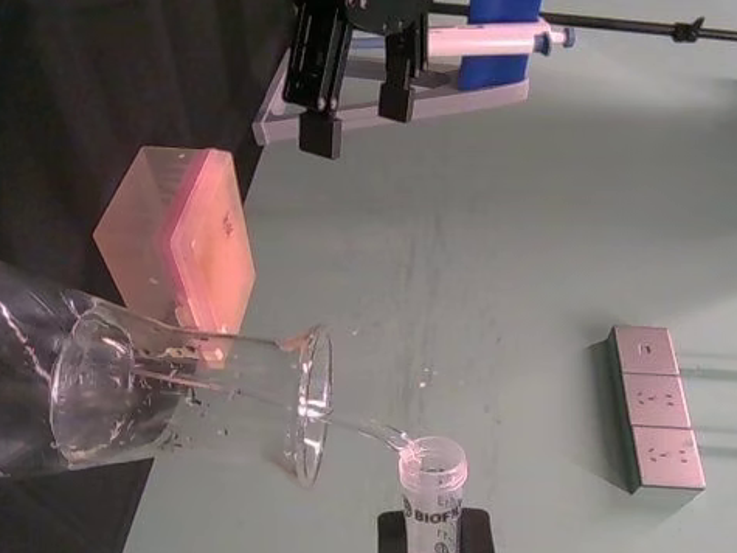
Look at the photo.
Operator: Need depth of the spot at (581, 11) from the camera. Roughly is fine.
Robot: 158 centimeters.
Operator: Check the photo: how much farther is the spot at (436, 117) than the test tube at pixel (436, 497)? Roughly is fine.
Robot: Around 112 centimeters, I think.
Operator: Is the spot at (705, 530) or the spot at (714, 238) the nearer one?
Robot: The spot at (705, 530) is closer.
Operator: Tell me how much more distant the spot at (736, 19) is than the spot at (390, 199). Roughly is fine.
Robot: 45 centimeters more distance.
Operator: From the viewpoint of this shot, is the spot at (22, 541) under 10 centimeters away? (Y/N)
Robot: N
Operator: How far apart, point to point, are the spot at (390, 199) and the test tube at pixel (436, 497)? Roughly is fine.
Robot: It comes to 99 centimeters.
